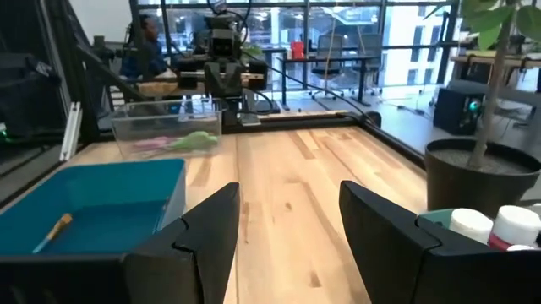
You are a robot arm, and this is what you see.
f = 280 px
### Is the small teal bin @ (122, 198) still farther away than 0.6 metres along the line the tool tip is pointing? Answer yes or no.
No.

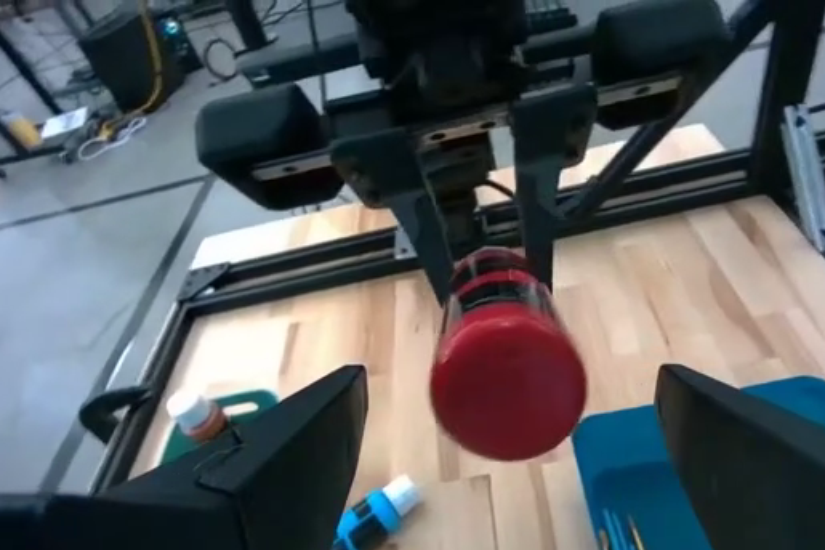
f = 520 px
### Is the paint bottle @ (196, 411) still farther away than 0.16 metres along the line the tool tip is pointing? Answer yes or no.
Yes.

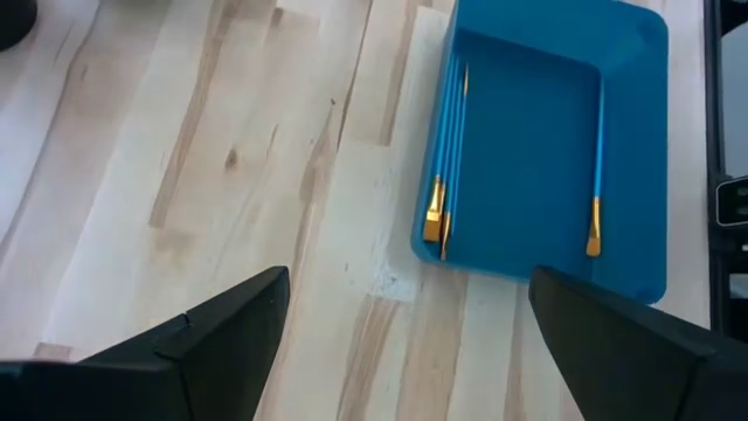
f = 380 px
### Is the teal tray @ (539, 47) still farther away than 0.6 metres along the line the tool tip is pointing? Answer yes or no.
No.

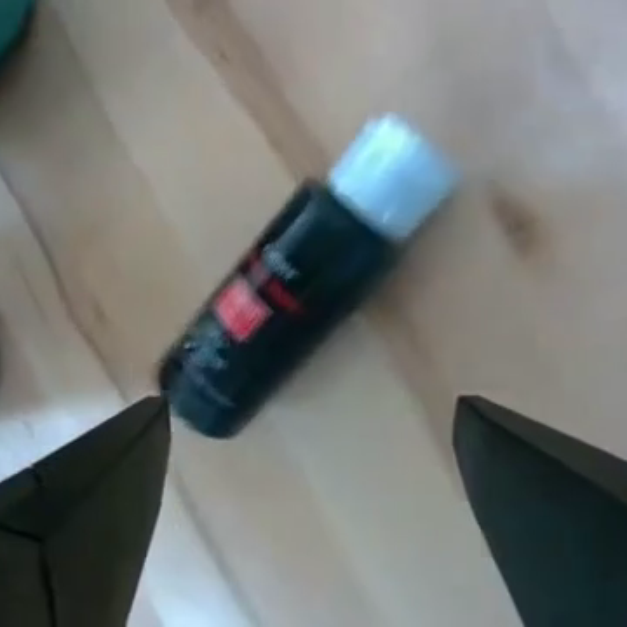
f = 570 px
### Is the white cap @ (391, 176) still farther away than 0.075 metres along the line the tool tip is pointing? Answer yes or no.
No.

